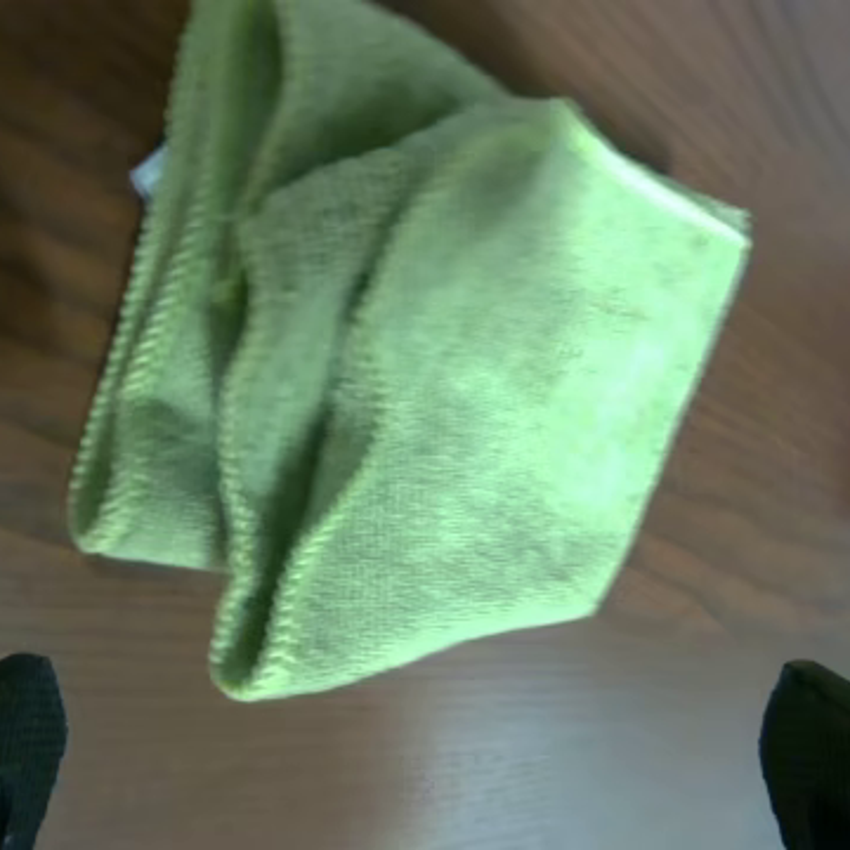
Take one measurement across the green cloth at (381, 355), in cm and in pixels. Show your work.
Real size ≈ 13.6 cm
Edge pixels: (247, 696), (490, 81)
Size in pixels = √((490 - 247)² + (696 - 81)²) = 661 px
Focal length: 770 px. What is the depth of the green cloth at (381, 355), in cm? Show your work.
Depth = focal length × real size / size in pixels = 770 × 13.6 / 661 = 15.8 cm
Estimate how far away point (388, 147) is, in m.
0.150
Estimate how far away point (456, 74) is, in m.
0.160
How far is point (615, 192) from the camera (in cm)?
16.8
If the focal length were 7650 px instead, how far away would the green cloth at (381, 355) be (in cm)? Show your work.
Depth = focal length × real size / size in pixels = 7650 × 13.6 / 661 = 157.4 cm
